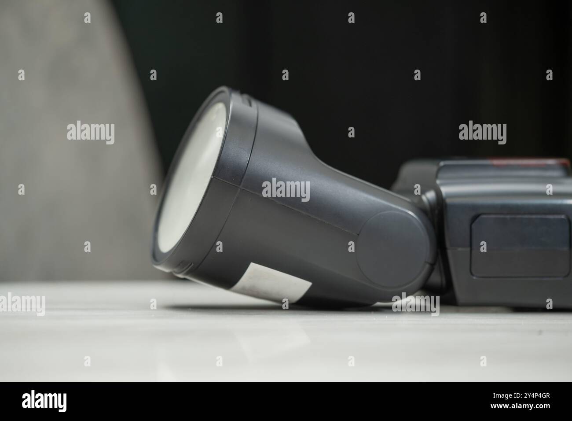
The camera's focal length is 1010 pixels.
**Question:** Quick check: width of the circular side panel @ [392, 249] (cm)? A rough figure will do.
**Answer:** Looks like 3 cm.

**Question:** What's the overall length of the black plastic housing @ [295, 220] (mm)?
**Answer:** Estimated 104 mm.

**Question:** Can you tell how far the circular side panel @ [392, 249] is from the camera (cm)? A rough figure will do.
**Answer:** 38 cm.

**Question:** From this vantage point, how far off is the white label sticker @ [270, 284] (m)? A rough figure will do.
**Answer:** 0.39 m or so.

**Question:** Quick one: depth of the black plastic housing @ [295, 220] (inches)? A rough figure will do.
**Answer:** The black plastic housing @ [295, 220] sits about 15 in away.

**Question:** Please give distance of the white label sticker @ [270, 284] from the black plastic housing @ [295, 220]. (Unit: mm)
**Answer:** Looks like 29 mm.

